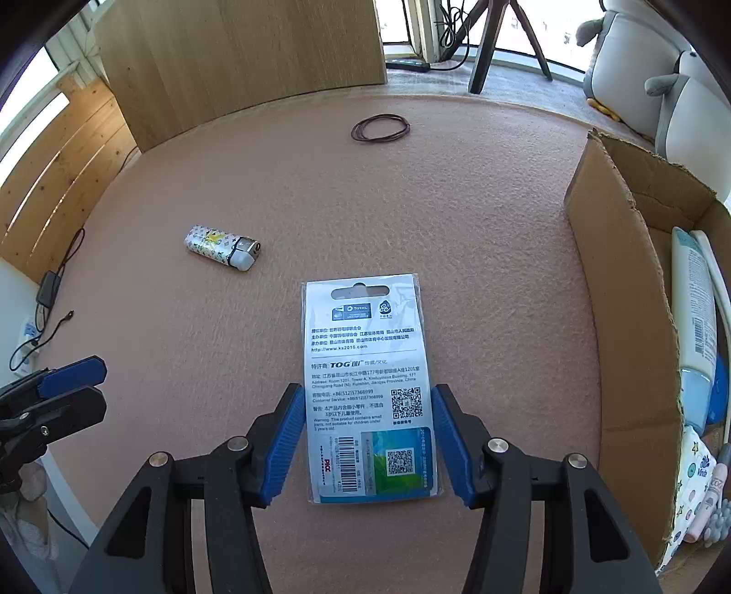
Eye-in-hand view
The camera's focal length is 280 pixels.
Question: How far away from the viewer does the flat plastic packet at (368,389) sit? Roughly is fine.
Answer: 0.12 m.

Question: camera to the spot at (525,250) distance pls
Roughly is fine.
Answer: 0.15 m.

Question: What distance is the patterned silver lighter at (223,246) from the camera at? Roughly is fine.
Answer: 0.18 m.

Question: how far away is the pink felt table at (411,205) from the camera in this shot
Roughly is fine.
Answer: 0.17 m.

